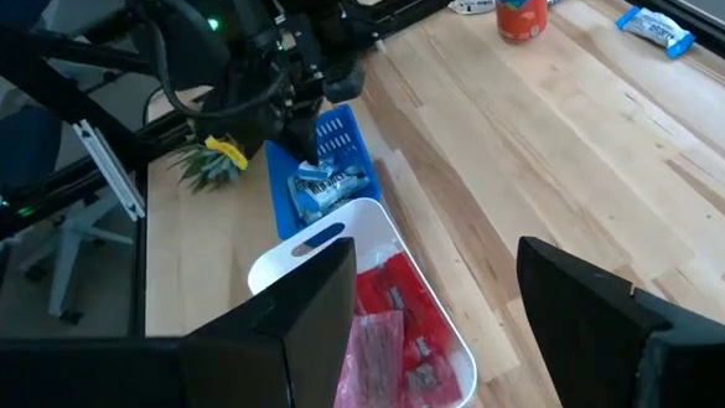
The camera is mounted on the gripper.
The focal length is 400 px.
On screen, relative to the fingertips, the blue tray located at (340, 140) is higher.
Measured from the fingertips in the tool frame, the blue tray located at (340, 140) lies 93 mm left, 73 mm down and 405 mm forward.
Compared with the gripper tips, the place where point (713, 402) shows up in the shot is lower.
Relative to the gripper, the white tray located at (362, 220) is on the left.
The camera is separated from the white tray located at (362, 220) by 387 mm.
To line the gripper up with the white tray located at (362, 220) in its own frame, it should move 51 mm left and 112 mm down.
